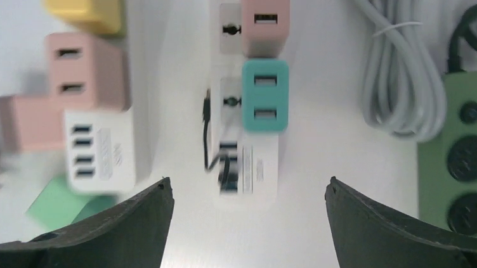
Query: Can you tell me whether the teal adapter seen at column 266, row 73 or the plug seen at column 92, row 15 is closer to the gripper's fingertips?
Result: The teal adapter
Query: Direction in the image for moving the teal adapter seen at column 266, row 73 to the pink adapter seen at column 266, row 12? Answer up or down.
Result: Up
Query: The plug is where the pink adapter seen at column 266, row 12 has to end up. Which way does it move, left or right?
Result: Left
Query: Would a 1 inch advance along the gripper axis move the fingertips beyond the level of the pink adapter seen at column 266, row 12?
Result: No
